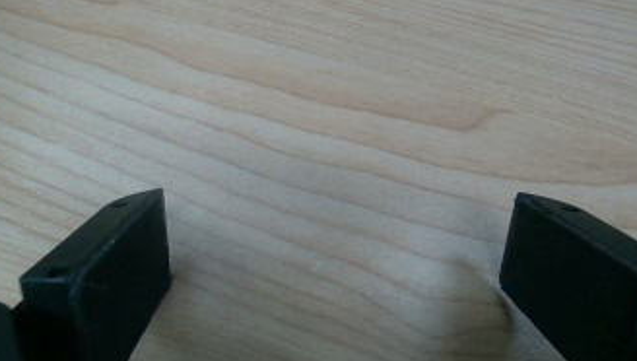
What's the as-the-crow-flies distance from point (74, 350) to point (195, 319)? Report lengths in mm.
approx. 37 mm
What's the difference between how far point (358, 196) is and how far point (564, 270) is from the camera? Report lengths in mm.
approx. 39 mm
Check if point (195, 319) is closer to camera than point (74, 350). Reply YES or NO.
NO
